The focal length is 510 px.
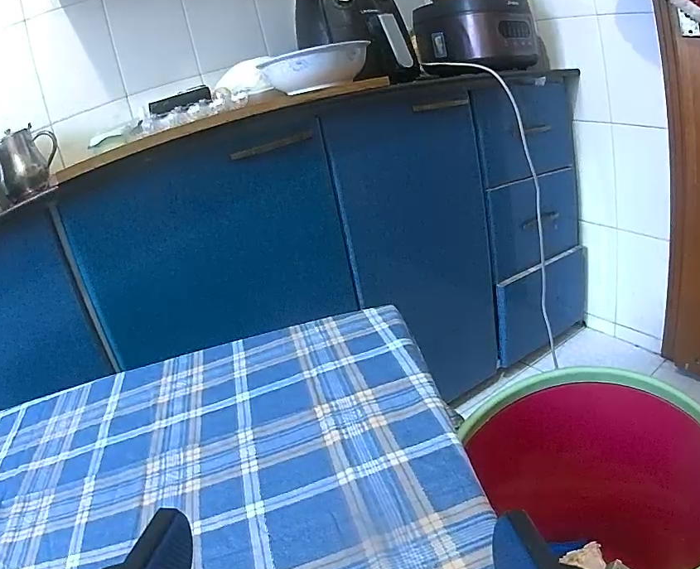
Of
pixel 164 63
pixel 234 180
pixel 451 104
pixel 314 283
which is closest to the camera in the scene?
pixel 234 180

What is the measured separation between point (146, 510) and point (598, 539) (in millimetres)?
452

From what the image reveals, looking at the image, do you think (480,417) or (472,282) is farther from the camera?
(472,282)

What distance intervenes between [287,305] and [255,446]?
53.5 cm

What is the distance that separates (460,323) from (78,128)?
103.4 cm

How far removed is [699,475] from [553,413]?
0.147 metres

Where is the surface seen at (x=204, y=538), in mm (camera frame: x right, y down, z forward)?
(-99, 167, 299)

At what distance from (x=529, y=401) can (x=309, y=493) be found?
0.212 m

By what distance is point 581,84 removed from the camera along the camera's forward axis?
1.191m

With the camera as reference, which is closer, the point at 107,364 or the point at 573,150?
the point at 107,364

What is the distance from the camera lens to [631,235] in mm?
1238

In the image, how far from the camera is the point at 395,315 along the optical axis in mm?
548

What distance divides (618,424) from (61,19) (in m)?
1.357

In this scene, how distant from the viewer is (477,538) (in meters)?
0.256

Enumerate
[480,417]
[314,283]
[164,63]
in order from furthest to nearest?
[164,63]
[314,283]
[480,417]

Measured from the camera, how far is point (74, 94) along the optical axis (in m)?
1.050

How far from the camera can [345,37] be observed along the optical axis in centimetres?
105.8

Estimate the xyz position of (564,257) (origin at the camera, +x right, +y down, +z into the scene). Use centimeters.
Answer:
(59.4, -9.4, 133.5)

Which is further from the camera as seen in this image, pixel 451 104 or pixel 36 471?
pixel 451 104

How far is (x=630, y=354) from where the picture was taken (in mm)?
1290

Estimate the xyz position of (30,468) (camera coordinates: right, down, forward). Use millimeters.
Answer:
(-330, 172, 420)

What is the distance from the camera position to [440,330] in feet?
3.726

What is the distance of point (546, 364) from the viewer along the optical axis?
52.44 inches
